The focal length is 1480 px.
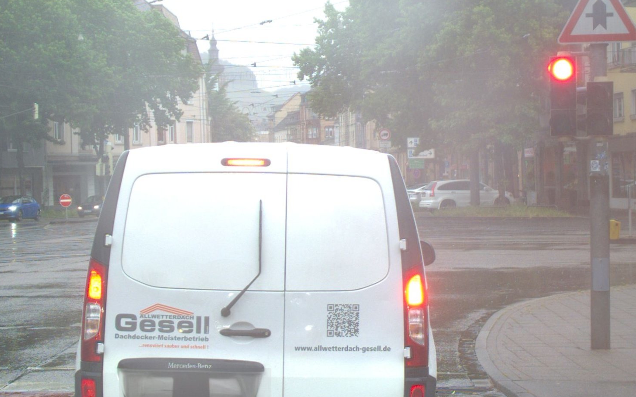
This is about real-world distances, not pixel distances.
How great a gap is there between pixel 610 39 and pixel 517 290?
831 centimetres

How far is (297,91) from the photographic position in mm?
6868

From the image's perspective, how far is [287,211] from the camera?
688 centimetres

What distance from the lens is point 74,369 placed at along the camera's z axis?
683cm

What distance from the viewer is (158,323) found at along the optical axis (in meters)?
6.85

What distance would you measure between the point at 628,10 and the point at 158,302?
905 cm

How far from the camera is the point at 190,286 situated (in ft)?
22.5

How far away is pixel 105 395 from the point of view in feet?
22.7

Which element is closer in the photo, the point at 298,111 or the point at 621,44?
the point at 298,111

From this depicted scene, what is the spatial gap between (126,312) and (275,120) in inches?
44.5

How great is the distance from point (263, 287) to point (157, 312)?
1.68ft

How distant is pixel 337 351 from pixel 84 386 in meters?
1.18

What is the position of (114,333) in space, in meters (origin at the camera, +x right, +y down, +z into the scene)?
(-0.94, 0.62, 6.86)

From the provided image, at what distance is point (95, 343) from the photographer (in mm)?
6846

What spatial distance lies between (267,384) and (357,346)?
0.45 meters

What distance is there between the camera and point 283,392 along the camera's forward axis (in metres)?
6.80

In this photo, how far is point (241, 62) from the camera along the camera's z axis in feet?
22.3

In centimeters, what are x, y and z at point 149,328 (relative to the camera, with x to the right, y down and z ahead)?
(-79, 60, 690)

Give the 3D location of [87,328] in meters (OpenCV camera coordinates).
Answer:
(-1.08, 0.60, 6.91)

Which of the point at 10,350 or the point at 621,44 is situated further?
the point at 621,44

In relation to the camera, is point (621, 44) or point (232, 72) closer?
point (232, 72)
